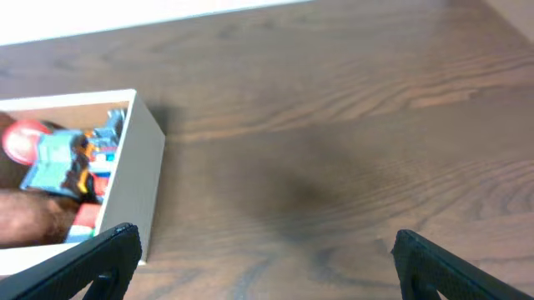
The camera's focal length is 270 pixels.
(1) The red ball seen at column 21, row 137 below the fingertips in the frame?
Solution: No.
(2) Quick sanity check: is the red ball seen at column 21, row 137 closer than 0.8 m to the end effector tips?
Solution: Yes.
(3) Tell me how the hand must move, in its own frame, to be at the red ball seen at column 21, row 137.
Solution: Left 0.299 m / down 0.053 m / forward 0.229 m.
